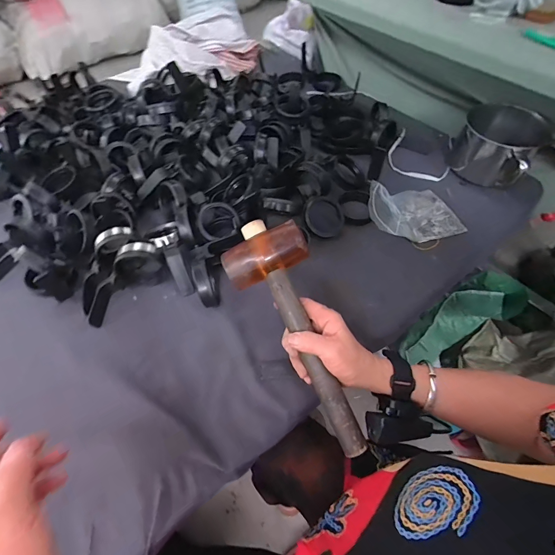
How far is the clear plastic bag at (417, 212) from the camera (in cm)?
53.5
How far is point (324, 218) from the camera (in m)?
0.526
